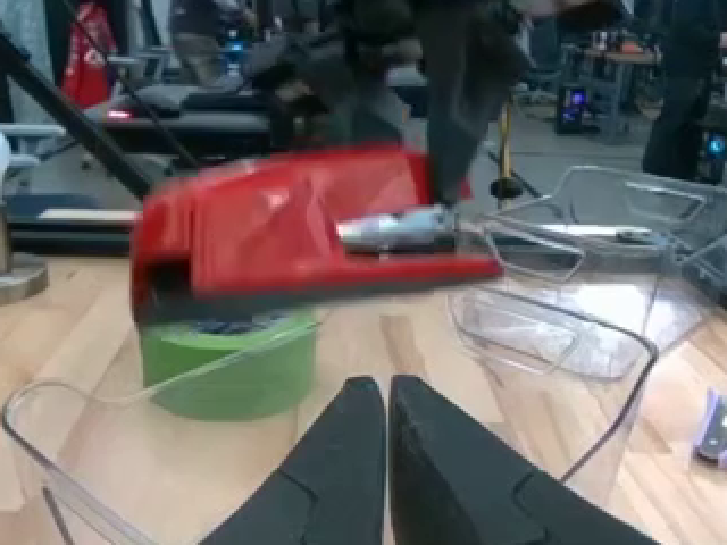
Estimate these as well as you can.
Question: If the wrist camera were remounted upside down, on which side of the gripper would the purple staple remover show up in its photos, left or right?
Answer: left

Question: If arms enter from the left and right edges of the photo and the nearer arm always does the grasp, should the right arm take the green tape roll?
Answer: no

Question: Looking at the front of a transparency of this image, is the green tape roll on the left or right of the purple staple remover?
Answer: left

